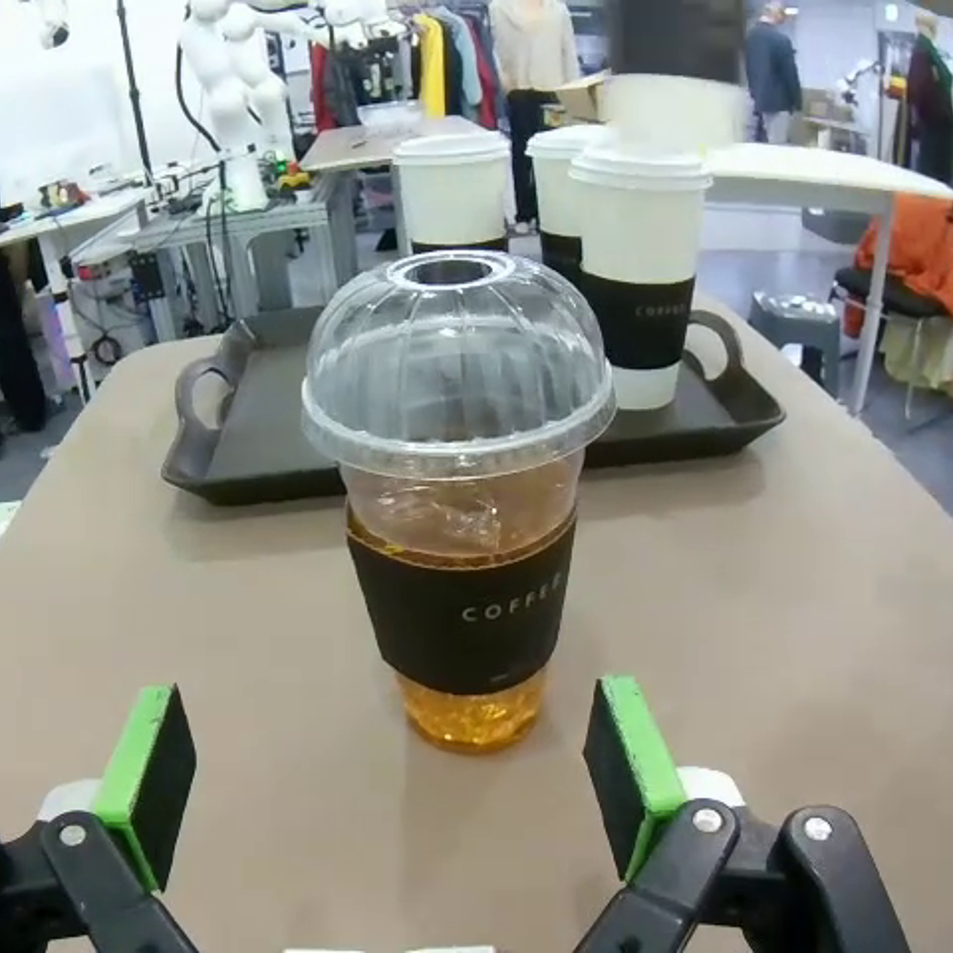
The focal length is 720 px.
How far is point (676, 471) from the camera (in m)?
0.41
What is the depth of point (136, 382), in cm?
61.5
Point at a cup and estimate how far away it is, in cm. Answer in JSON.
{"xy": [457, 396], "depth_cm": 17.5}
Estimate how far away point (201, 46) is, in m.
1.77
